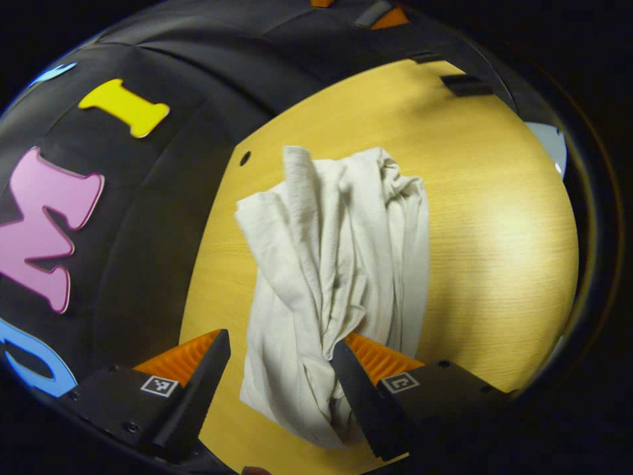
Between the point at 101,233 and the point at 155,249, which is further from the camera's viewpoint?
the point at 155,249

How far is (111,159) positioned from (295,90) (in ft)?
2.152

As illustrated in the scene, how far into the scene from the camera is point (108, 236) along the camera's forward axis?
0.272 m

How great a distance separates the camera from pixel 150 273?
35.3cm

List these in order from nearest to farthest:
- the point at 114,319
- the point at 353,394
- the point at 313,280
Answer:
the point at 353,394 < the point at 313,280 < the point at 114,319

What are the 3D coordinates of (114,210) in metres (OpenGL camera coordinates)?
(-0.414, 0.071, -0.285)

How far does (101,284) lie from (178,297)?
7.67 inches

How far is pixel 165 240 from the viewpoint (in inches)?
15.65

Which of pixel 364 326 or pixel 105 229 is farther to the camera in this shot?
pixel 105 229

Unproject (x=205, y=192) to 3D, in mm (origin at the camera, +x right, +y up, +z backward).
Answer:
(-303, 144, -514)

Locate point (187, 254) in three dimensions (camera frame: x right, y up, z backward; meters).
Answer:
(-0.314, -0.047, -0.447)

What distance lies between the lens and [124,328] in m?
0.269

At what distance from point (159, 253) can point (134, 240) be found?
0.071 meters

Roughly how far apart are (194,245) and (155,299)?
18.9 cm

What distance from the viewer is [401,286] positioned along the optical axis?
167mm

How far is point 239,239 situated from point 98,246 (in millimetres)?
313

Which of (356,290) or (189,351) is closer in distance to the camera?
(189,351)

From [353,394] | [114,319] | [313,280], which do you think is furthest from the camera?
[114,319]

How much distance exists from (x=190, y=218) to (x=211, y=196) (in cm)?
10.8

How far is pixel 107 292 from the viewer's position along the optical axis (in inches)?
10.03

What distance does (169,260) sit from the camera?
40.0 centimetres

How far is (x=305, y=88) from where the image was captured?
0.598 metres

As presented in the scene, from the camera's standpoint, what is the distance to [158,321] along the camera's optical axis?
347mm
